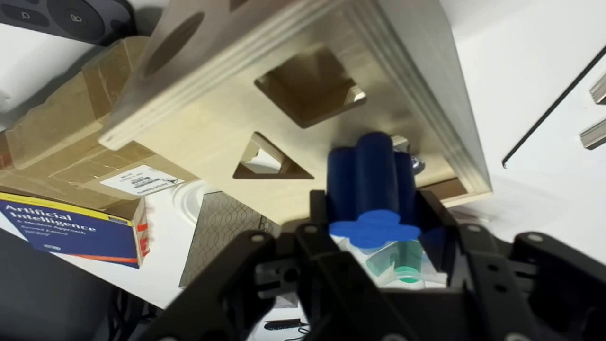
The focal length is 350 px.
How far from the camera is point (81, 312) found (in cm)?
180.0

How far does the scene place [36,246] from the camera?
23.88 inches

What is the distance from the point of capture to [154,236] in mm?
620

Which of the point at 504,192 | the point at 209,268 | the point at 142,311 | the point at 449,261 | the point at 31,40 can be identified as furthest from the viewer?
the point at 142,311

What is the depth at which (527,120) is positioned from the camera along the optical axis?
1.029 feet

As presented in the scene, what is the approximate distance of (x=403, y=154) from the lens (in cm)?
16.3

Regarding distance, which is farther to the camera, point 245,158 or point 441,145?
point 245,158

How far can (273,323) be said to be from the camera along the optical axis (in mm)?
1313

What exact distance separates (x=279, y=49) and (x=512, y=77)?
23.9 centimetres

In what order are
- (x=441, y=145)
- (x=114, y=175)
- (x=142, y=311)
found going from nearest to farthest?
1. (x=441, y=145)
2. (x=114, y=175)
3. (x=142, y=311)

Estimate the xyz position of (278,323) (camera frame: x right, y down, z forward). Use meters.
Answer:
(-0.101, 0.573, 1.306)

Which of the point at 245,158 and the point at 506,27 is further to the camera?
the point at 506,27

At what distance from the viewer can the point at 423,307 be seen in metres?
0.09

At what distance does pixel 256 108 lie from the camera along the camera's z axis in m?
0.14

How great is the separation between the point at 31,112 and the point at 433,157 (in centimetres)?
33.6

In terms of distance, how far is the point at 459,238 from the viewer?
12.0 cm

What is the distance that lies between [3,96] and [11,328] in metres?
1.70

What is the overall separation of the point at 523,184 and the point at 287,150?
0.35 metres

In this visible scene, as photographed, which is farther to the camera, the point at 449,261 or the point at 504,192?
the point at 504,192

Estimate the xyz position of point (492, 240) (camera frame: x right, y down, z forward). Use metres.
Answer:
(0.064, 0.024, 0.119)

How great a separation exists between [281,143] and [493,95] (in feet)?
0.72

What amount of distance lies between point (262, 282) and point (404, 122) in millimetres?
87

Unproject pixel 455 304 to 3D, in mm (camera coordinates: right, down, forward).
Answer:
(39, 35, 91)
